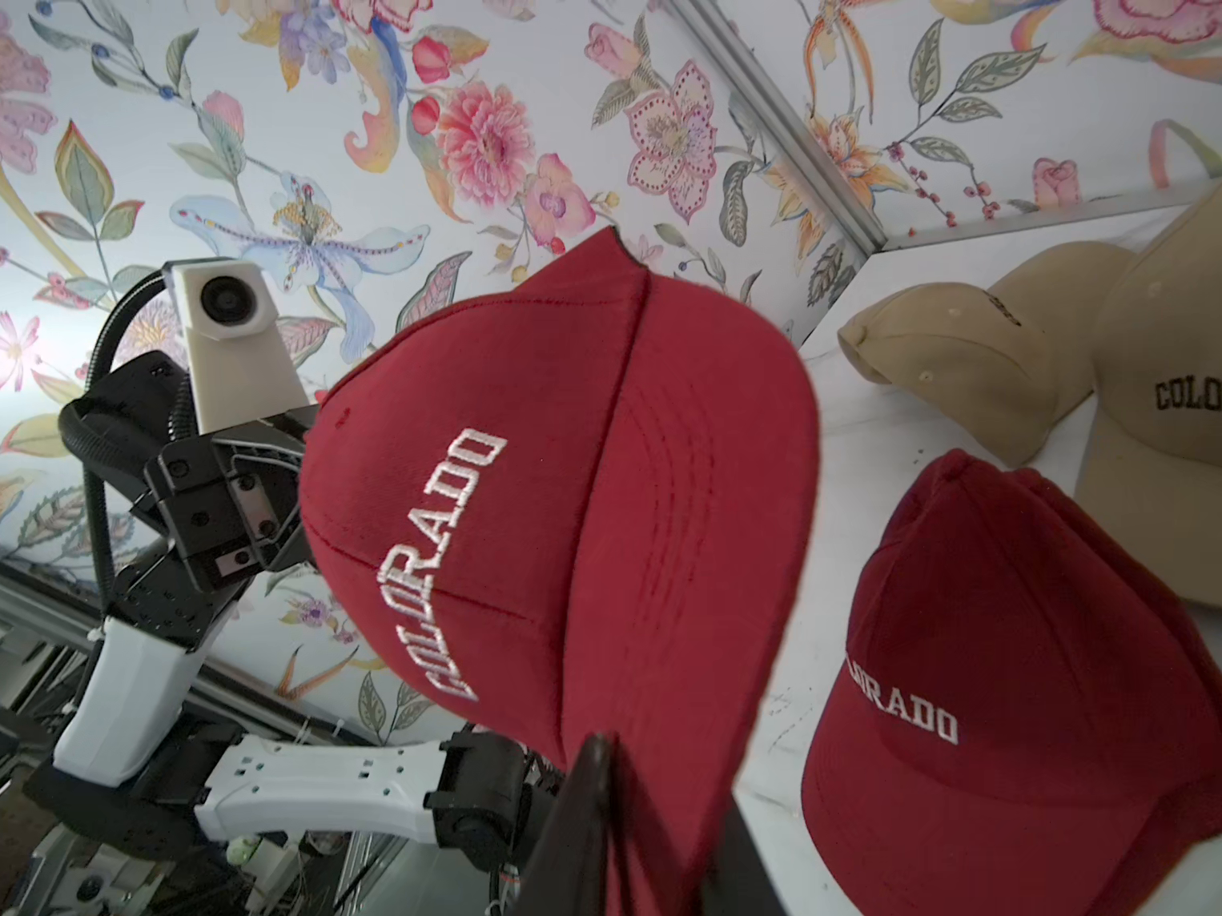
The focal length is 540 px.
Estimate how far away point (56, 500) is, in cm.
63.4
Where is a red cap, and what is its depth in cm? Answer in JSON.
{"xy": [1022, 712], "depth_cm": 23.9}
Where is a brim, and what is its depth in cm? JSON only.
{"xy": [1219, 548], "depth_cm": 27.2}
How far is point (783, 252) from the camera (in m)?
0.792
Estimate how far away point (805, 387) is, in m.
0.082
